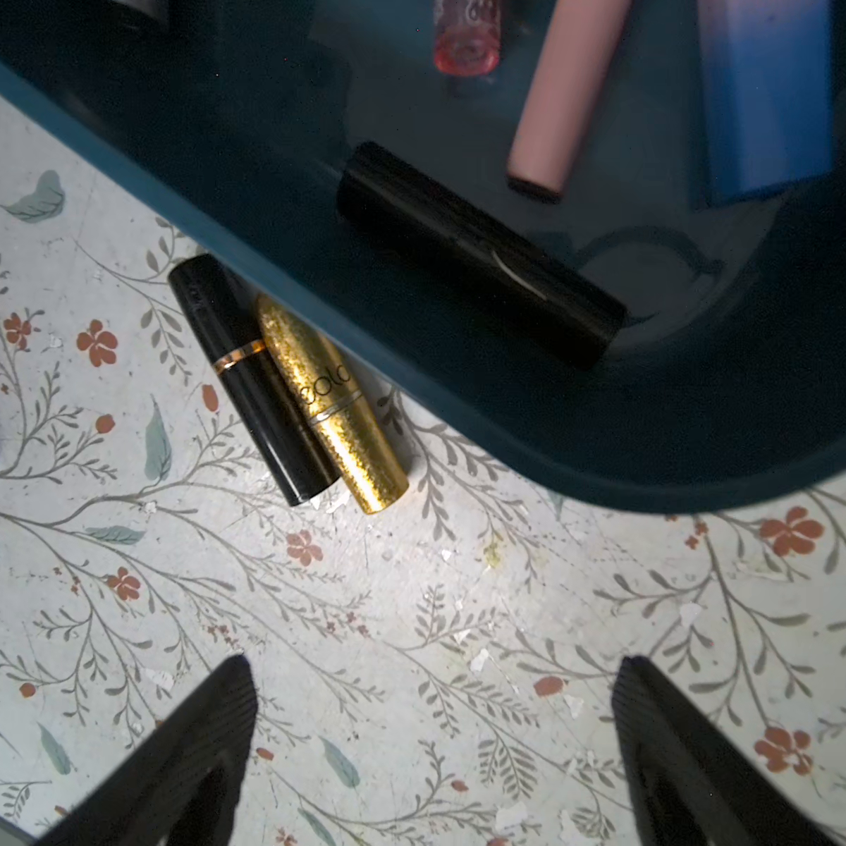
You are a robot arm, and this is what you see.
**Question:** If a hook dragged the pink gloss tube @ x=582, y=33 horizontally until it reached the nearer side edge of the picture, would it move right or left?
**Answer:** right

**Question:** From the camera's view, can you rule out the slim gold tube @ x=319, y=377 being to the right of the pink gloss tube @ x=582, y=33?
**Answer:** yes

